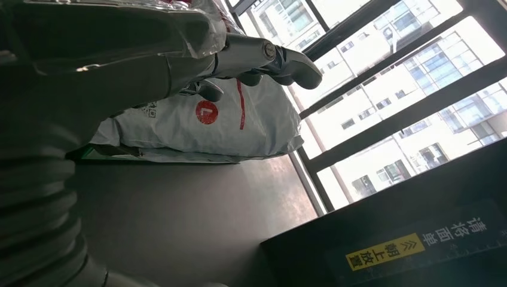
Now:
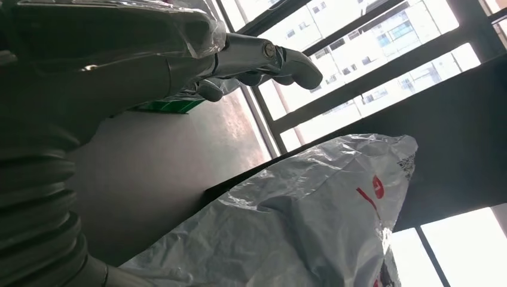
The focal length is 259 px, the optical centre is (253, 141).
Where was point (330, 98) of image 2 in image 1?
[367, 134]
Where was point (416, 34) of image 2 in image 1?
[453, 64]
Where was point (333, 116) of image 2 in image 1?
[371, 153]
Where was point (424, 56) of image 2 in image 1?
[466, 86]
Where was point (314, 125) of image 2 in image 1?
[353, 165]
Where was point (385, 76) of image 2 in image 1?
[425, 109]
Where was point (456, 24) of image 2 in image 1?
[498, 51]
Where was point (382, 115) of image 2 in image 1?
[454, 161]
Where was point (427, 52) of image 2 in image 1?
[469, 81]
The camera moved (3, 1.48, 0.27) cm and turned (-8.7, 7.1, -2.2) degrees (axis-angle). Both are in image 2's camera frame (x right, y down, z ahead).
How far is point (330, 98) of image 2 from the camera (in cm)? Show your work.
In image 1: (367, 134)
Lens distortion: small
Without the rotation = (367, 134) rotated by (8.7, -7.1, 2.2) degrees = (333, 99)
Disparity in x = 333 - 330 = 3 px, too small to triangulate
Depth ≈ 277.9 cm
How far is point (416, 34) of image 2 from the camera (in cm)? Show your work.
In image 1: (453, 64)
Lens distortion: small
Without the rotation = (453, 64) rotated by (8.7, -7.1, 2.2) degrees = (418, 35)
Disparity in x = 418 - 416 = 2 px, too small to triangulate
Depth ≈ 251.4 cm
